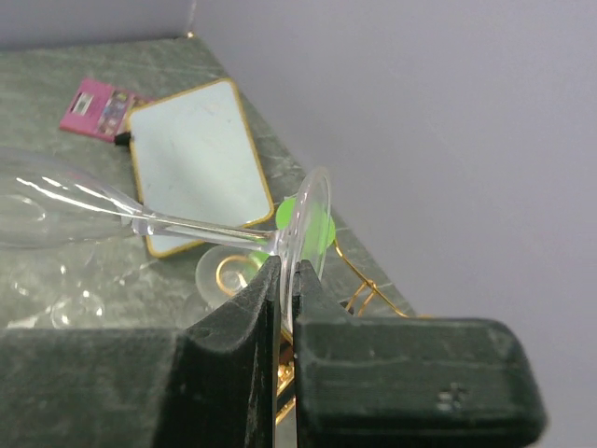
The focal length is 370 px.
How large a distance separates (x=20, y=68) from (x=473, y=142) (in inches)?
32.06

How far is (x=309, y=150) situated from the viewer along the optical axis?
81.3 cm

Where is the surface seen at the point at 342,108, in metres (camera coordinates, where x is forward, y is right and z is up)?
(0.705, 0.072, 0.216)

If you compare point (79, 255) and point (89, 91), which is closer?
point (79, 255)

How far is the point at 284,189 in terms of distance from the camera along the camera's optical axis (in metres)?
0.793

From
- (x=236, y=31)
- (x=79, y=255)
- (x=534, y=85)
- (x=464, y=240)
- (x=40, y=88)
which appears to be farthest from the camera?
(x=236, y=31)

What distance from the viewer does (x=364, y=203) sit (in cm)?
75.6

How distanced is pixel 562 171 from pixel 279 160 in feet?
1.760

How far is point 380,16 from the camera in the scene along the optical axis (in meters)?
0.579

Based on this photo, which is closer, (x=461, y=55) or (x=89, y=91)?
(x=461, y=55)

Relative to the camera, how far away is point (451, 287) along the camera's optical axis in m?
0.681

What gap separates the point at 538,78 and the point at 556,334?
15.17 inches

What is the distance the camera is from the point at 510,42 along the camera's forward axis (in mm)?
467

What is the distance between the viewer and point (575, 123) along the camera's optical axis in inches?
17.78

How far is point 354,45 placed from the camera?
63.2 cm

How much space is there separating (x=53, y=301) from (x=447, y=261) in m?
0.635

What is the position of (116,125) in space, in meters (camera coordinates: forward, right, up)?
(0.693, -0.361, 0.182)

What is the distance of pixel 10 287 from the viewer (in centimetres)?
50.0

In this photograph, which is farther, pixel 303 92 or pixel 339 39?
pixel 303 92

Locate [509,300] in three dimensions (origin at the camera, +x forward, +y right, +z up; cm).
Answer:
(60.5, 34.0, -13.1)

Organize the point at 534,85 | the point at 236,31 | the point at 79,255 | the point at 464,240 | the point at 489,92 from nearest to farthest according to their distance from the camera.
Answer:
the point at 534,85 < the point at 489,92 < the point at 79,255 < the point at 464,240 < the point at 236,31

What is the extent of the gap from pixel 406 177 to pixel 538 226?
22.3 cm

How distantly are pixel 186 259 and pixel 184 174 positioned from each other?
0.474 feet
